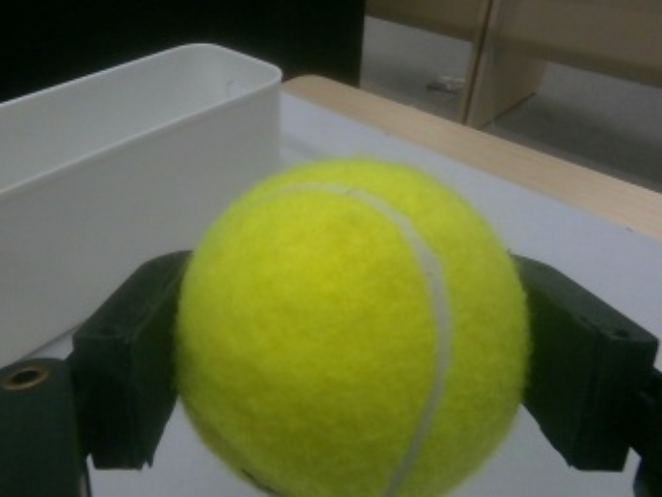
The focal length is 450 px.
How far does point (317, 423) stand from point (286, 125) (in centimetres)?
38.8

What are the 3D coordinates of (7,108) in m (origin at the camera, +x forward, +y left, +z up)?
(0.241, 0.183, 0.079)

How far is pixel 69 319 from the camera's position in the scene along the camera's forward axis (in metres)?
0.232

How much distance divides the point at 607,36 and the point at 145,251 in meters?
1.537

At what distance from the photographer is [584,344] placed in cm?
7.2

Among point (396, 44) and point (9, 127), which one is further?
point (396, 44)

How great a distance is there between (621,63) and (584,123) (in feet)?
1.663

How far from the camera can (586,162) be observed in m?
1.628

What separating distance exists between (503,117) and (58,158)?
1.874 meters

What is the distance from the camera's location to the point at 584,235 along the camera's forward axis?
0.312 metres

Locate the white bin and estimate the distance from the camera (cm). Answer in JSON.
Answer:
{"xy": [19, 208], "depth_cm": 18.6}

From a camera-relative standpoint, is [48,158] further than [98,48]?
No

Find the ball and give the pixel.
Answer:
(350,332)

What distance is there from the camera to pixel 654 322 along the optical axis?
0.257 m

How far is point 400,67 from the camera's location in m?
2.264

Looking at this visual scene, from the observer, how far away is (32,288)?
20.9cm

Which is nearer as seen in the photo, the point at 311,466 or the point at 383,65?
the point at 311,466

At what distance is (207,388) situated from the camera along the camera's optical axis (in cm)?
7.1

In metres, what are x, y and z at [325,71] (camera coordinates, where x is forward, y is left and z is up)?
(1.412, 0.018, 0.556)
